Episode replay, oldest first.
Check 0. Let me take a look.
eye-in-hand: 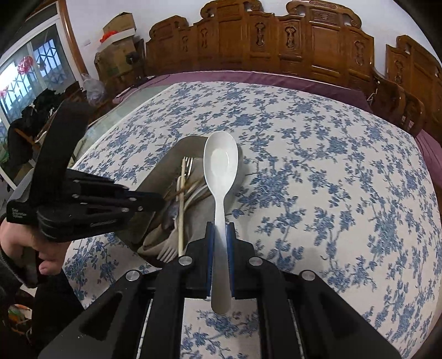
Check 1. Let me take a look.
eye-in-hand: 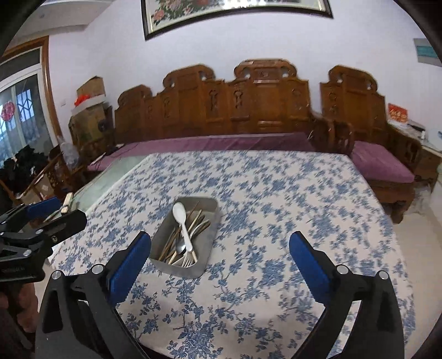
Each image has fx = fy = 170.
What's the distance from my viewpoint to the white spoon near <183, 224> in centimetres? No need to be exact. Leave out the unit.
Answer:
40
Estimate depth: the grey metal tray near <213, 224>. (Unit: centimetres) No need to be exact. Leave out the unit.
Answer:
39
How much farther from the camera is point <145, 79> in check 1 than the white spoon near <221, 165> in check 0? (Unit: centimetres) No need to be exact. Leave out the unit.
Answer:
127
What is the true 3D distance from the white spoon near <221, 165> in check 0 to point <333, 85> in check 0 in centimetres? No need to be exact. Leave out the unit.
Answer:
110
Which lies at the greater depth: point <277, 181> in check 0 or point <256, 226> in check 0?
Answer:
point <277, 181> in check 0
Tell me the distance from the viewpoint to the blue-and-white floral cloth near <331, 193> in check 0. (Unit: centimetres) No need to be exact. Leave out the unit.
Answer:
24
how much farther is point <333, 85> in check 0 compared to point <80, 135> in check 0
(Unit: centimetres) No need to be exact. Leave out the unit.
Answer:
66
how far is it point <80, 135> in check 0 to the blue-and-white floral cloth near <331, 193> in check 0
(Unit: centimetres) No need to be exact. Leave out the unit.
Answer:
32
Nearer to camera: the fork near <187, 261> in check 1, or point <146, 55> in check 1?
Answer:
fork near <187, 261> in check 1
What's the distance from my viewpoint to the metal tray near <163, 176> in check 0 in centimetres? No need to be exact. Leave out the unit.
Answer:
28
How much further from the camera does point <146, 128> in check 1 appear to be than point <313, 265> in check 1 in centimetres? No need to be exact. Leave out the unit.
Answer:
155
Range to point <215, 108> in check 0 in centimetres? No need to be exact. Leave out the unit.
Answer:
46
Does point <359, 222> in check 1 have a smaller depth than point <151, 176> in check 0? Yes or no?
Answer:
no
